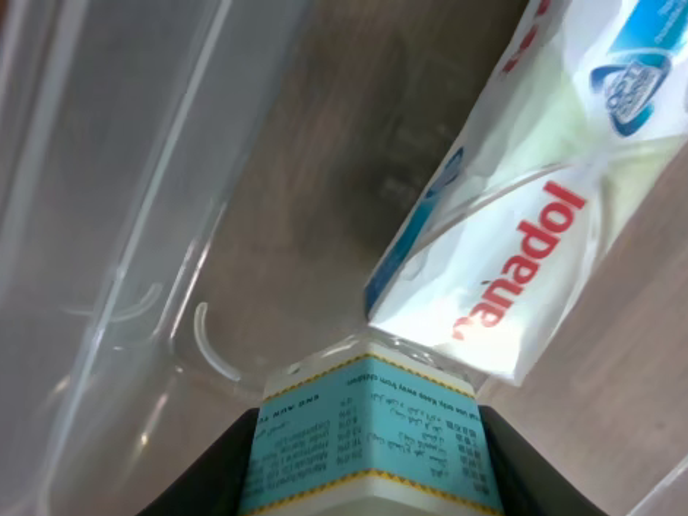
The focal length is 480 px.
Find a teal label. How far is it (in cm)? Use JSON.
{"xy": [371, 421], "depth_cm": 6.9}
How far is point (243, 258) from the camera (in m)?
0.151
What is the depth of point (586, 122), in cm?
10.3
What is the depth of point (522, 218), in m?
0.112
